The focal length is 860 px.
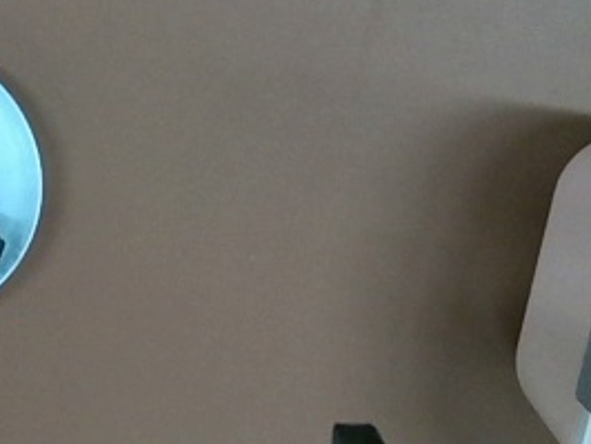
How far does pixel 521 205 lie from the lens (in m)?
0.599

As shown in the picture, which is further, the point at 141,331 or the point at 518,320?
the point at 518,320

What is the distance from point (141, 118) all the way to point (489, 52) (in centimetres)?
22.5

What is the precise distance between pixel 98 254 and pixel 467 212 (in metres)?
0.243

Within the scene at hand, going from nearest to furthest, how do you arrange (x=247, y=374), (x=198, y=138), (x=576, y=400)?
1. (x=576, y=400)
2. (x=198, y=138)
3. (x=247, y=374)

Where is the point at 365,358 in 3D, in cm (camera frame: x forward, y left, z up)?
(61.1, -4.4, -9.0)

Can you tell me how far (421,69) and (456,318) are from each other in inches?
6.69

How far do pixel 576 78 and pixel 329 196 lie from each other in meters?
0.173

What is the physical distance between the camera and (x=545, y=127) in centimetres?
58.7

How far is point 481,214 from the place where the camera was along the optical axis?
1.956ft

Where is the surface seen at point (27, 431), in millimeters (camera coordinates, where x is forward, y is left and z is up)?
(584, 183, -144)

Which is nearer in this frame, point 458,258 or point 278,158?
point 278,158

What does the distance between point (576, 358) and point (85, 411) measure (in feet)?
1.007

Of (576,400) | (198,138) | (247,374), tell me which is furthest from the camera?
(247,374)

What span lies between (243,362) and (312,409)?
58 millimetres

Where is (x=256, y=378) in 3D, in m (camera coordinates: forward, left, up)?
(0.602, 0.028, -0.105)

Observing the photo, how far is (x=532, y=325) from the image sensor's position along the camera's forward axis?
0.591m

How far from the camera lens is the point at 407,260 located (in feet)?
1.958

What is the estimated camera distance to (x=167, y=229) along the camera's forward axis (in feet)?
1.847

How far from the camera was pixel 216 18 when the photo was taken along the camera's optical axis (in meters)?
0.531

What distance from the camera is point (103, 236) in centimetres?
55.6

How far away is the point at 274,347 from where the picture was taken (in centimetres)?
59.8

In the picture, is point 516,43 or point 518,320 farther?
point 518,320
